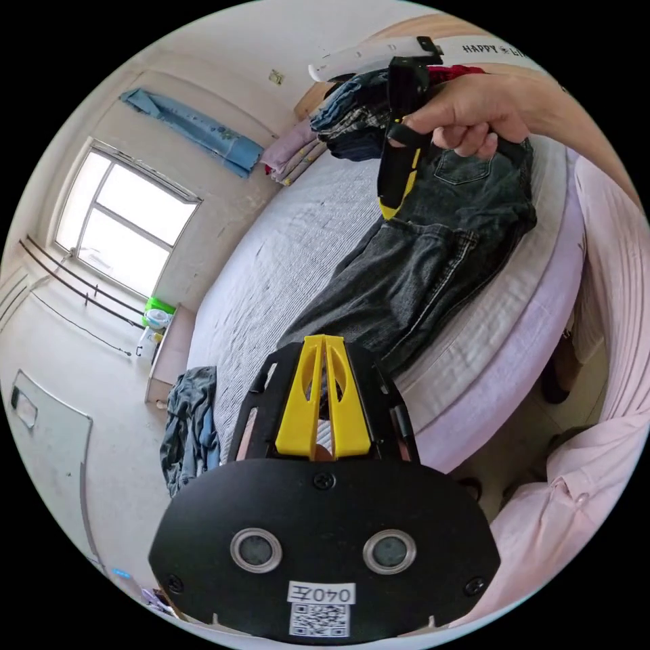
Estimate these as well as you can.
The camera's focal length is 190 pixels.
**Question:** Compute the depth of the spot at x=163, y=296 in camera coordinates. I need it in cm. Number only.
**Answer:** 200.4

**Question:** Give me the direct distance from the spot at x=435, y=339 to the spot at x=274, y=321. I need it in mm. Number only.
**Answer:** 422

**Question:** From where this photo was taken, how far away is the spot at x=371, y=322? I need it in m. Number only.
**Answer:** 0.269

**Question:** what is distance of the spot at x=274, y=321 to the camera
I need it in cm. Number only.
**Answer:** 52.8

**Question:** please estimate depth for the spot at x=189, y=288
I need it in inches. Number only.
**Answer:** 83.6

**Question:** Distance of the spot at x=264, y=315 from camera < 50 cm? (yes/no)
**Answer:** No.

